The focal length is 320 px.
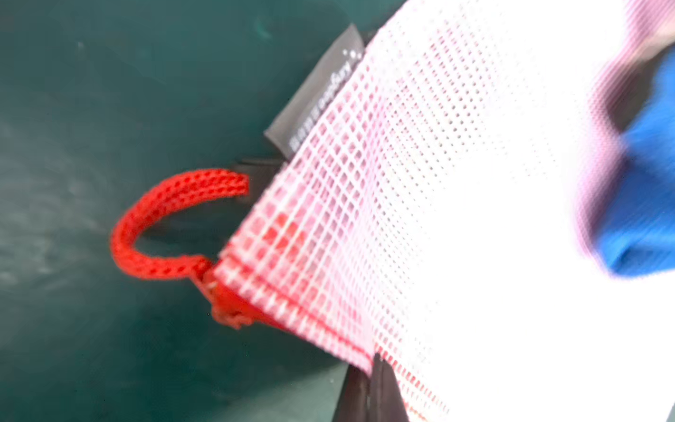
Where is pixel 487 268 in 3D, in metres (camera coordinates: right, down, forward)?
(0.055, 0.019, 0.110)

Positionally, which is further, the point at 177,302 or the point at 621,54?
the point at 621,54

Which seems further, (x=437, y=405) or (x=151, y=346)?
(x=437, y=405)

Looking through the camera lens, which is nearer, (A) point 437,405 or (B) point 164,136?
(B) point 164,136

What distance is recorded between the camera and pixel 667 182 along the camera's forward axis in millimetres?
111

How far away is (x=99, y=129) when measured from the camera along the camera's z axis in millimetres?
71

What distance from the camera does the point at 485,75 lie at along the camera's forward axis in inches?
3.85

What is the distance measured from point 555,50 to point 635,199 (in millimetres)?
69

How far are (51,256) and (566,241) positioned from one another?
0.160 m

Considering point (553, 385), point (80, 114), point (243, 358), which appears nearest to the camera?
point (80, 114)

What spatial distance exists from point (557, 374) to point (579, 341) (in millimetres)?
18

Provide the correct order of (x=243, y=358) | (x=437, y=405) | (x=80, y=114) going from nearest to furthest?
1. (x=80, y=114)
2. (x=243, y=358)
3. (x=437, y=405)

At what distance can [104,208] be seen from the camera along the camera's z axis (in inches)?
2.89

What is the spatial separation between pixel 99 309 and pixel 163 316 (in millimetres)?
12

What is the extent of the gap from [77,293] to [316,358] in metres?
0.059

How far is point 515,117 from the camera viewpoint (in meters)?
0.104

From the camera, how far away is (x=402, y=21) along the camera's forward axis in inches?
3.42

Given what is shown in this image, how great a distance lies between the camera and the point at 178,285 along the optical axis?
8.1 centimetres

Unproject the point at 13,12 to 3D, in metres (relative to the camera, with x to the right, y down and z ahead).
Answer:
(-0.057, -0.033, 0.064)

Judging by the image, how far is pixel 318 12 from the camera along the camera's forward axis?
0.263 ft

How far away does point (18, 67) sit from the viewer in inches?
2.59

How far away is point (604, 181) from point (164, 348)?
16.6 centimetres

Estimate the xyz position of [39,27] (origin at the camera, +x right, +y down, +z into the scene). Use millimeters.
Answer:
(-54, -32, 65)
